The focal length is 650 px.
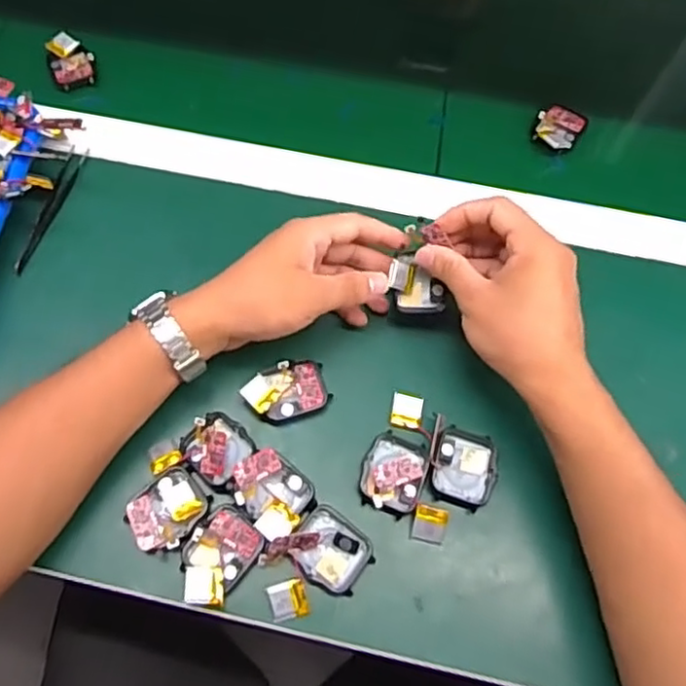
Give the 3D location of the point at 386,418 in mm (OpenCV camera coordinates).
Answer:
(28, 48, 440)

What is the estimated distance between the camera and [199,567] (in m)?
0.384

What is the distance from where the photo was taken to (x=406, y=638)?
39.2 centimetres

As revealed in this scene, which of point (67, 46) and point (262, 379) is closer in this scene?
point (262, 379)

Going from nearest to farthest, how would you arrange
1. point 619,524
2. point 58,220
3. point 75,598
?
point 619,524 → point 58,220 → point 75,598

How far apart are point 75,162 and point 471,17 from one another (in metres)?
0.853

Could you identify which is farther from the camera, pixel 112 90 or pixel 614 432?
pixel 112 90

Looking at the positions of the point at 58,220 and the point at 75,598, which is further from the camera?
the point at 75,598

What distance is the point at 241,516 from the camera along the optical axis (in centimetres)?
40.0

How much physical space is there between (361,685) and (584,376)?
0.445 m

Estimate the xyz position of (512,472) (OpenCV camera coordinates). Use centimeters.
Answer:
(10.4, 7.9, 42.6)

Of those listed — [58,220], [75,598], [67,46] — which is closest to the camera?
[58,220]

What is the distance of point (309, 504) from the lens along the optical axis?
1.343 feet

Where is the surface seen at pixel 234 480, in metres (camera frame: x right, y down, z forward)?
(-0.066, 0.081, 0.398)

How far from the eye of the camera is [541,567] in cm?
41.0

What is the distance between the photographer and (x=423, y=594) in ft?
1.327

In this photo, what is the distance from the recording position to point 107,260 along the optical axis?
0.490m

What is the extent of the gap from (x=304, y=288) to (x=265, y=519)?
13.8 cm

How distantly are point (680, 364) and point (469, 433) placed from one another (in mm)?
166

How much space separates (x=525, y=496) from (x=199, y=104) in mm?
403

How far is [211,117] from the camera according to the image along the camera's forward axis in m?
0.556

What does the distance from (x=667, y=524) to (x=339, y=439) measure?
0.187 metres

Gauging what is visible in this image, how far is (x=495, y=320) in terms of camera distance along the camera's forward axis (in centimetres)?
39.1
